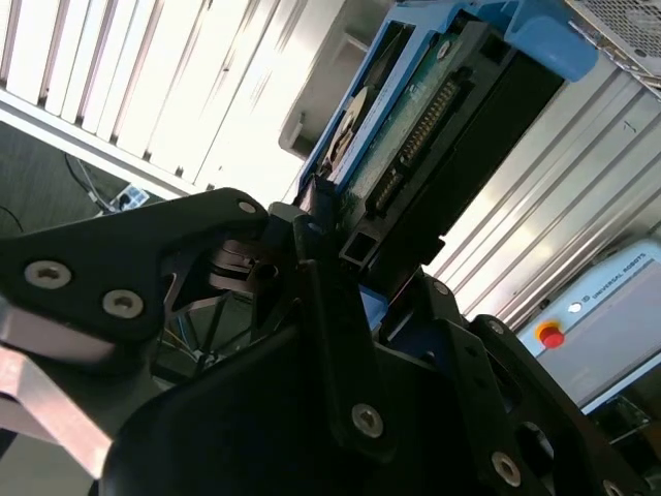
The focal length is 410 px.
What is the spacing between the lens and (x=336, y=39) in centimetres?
41.1

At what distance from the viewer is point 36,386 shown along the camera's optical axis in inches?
2.60

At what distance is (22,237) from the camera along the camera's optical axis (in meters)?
0.072

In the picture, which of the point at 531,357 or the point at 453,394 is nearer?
the point at 453,394

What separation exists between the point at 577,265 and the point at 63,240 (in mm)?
623

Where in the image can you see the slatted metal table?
(195,94)

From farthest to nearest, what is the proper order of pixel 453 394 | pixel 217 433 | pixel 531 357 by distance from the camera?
pixel 531 357 → pixel 453 394 → pixel 217 433

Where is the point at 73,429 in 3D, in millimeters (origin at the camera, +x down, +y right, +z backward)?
(29, -41, -65)

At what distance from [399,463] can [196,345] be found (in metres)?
1.510

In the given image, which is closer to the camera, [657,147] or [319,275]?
[319,275]

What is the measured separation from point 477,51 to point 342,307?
68mm

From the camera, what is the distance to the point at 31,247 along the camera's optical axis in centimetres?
7.1

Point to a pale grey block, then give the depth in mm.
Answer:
[315,114], 443 mm

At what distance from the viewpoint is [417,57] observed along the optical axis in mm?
131

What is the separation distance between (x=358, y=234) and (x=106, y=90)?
17.20 inches

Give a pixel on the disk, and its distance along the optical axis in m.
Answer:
[438,109], 0.104 m

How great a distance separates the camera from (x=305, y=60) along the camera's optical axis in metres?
0.424

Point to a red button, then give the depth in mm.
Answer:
(552, 336), 547 mm

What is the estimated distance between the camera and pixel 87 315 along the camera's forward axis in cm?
6.5

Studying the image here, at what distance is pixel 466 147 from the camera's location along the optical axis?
105 millimetres

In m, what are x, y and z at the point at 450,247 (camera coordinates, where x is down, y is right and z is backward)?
(0.003, 0.162, -0.544)

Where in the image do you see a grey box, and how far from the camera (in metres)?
(609, 300), 0.544 metres
